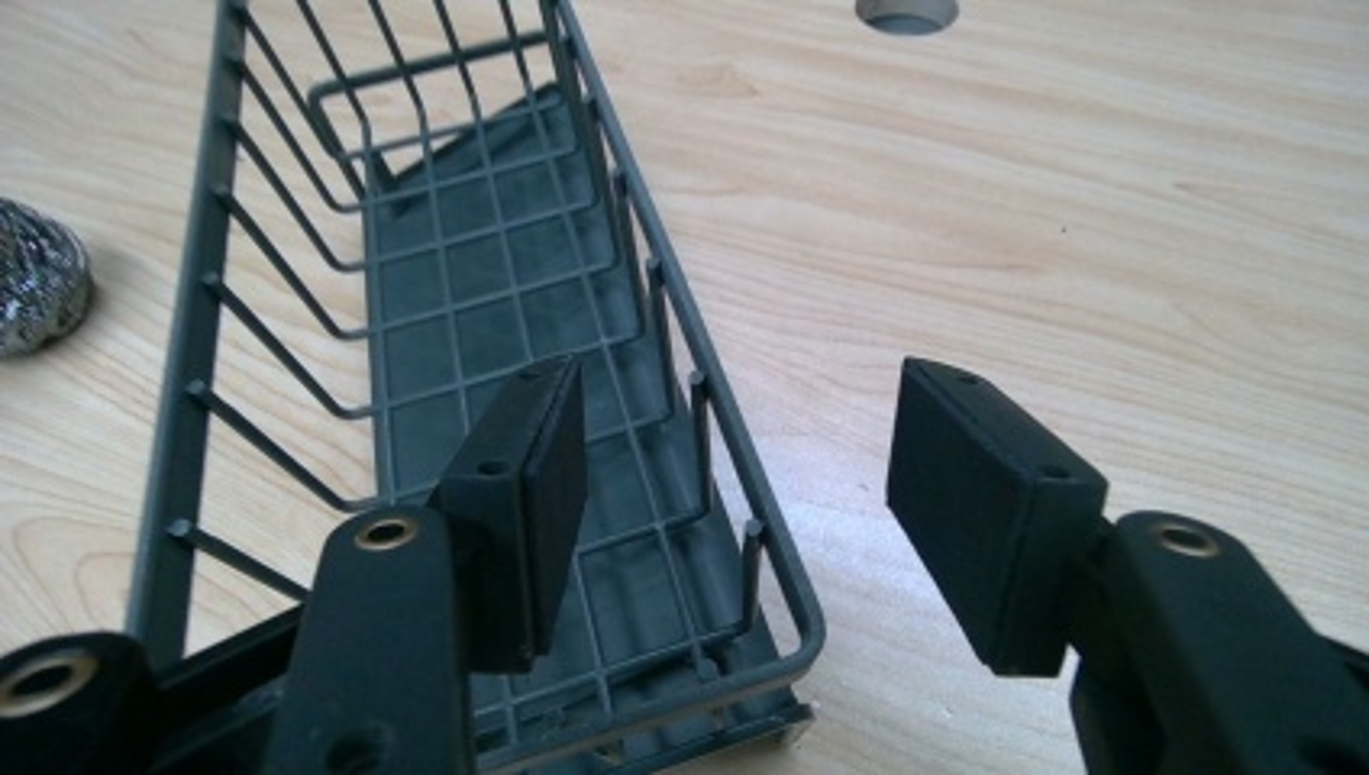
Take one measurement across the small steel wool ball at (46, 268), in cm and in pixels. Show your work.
Physical size ≈ 4.6 cm
Endpoints: (46, 217), (46, 343)
Size in pixels = 343 - 217 = 126 px
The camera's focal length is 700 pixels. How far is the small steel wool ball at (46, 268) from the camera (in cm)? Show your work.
Distance from the camera = focal length * physical size / size in pixels = 700 * 4.6 / 126 = 25.6 cm
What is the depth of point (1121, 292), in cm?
23.7
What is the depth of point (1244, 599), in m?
0.060
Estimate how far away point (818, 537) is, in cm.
19.9
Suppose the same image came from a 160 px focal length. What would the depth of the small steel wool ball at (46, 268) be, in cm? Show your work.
Distance from the camera = focal length * physical size / size in pixels = 160 * 4.6 / 126 = 5.8 cm
